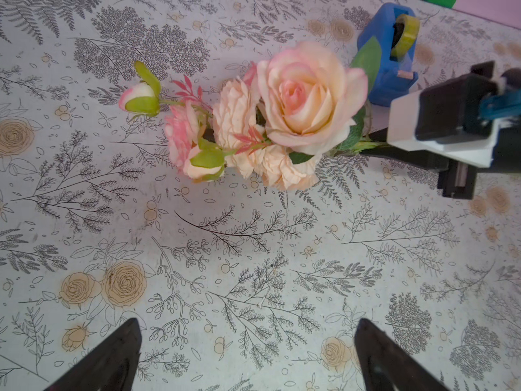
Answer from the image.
Query: Treating the picture as a map oriented with north at the top, which is further south: the tape seen at <411, 23> or the grey fern-printed table covering seen at <87, 239>?
A: the tape
B: the grey fern-printed table covering
Result: B
Query: From the camera's view, which side of the tape seen at <411, 23> faces away from the bouquet seen at <278, 120>, right or left, so a sideways reach there won't hit the bouquet seen at <278, 120>?
A: right
B: left
Result: A
Query: If a text caption were centered exactly between the tape seen at <411, 23> and the grey fern-printed table covering seen at <87, 239>, on which side of the caption would the tape seen at <411, 23> be: right or left?
A: left
B: right
Result: B
Query: If someone said the tape seen at <411, 23> is nearer the camera than the bouquet seen at <278, 120>, would they be right or wrong?
A: wrong
B: right
Result: A
Query: Reading the camera's view from left to right, is the gripper reached after the grey fern-printed table covering seen at <87, 239>?
A: yes
B: no
Result: A
